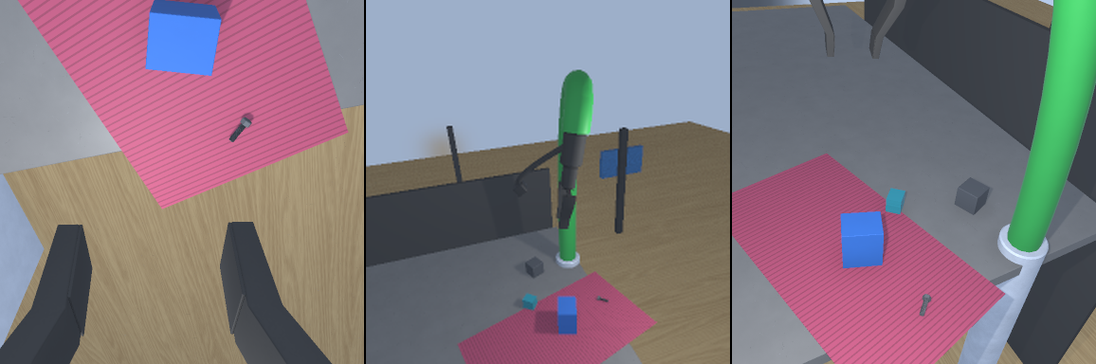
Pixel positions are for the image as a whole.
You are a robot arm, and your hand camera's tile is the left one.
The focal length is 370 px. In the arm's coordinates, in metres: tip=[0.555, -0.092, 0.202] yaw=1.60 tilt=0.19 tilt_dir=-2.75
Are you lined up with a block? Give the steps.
Block: pixel (182, 37)
Spot straight below the gripper: (172, 39)
Error right in the picture ≈ 0.010 m
Error up in the picture ≈ 0.002 m
Picture right, in the arm's axes = (cos(yaw), sin(yaw)) = (cos(1.60), sin(1.60)) = (-0.029, 1.000)
Picture up, in the arm's axes = (-sin(yaw), cos(yaw)) = (-1.000, -0.029)
Move = error right × picture right + error up × picture up = 0.010 × (-0.029, 1.000) + 0.002 × (-1.000, -0.029) = (-0.002, 0.010) m
Goal = tip + move = (0.555, -0.092) + (-0.002, 0.010) = (0.553, -0.082) m
Distance to move = √((-0.002)² + 0.010²) = 0.010 m
Lined up (within 0.02 m)? 0.010 < 0.02, so yes
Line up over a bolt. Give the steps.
Bolt: pixel (240, 129)
Spot straight below the gripper: (172, 39)
Error right in the picture ≈ 0.086 m
Error up in the picture ≈ -0.127 m
Picture right, in the arm's axes = (cos(yaw), sin(yaw)) = (cos(1.60), sin(1.60)) = (-0.029, 1.000)
Picture up, in the arm's axes = (-sin(yaw), cos(yaw)) = (-1.000, -0.029)
Move = error right × picture right + error up × picture up = 0.086 × (-0.029, 1.000) + (-0.127) × (-1.000, -0.029) = (0.125, 0.090) m
Goal = tip + move = (0.555, -0.092) + (0.125, 0.090) = (0.680, -0.002) m
Distance to move = √(0.125² + 0.090²) = 0.154 m
Lined up to begin with (within 0.02 m)? 0.154 ≥ 0.02, so no
